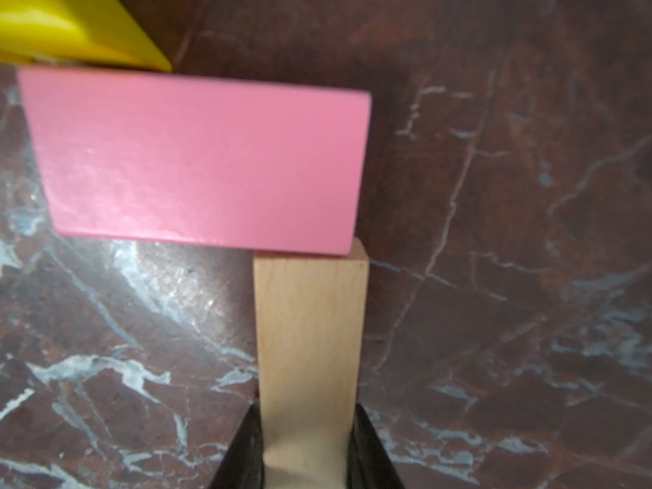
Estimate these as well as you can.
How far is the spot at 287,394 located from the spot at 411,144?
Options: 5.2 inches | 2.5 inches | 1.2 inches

2.5 inches

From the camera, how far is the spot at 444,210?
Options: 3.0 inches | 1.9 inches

3.0 inches

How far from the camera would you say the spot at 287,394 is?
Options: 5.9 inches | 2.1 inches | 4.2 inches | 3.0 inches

3.0 inches

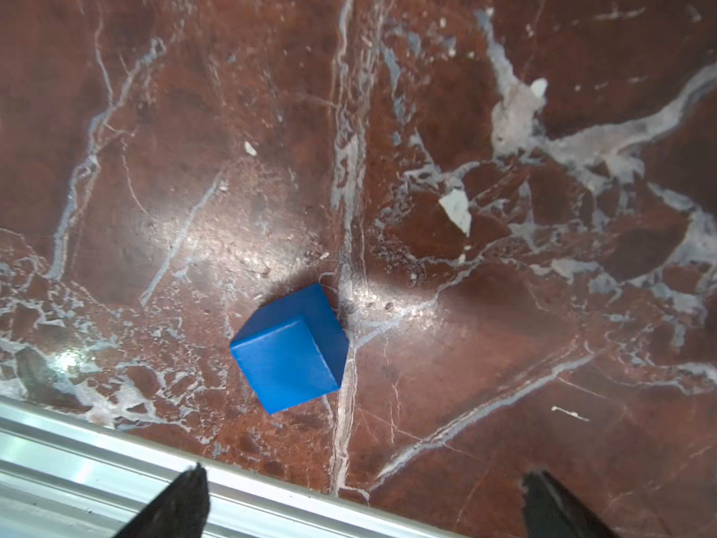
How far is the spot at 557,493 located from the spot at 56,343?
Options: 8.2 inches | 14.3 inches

8.2 inches

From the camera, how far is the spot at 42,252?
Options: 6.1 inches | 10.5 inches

6.1 inches

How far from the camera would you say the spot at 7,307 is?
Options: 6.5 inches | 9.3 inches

6.5 inches

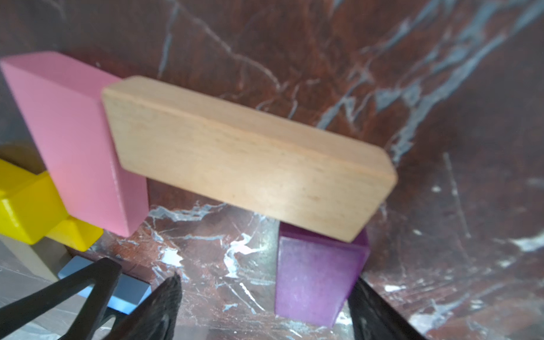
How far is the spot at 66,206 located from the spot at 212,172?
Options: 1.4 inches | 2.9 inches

2.9 inches

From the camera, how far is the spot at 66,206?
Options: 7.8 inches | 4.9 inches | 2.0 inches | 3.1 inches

3.1 inches

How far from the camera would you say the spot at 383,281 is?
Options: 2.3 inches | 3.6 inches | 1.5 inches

3.6 inches

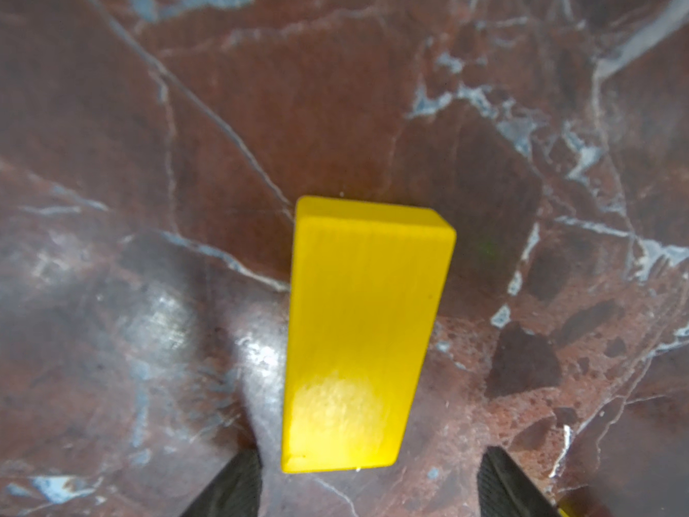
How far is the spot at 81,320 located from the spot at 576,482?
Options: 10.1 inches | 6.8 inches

6.8 inches

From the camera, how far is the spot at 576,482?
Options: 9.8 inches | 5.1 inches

5.1 inches

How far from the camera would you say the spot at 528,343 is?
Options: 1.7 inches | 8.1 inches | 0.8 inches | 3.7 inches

3.7 inches

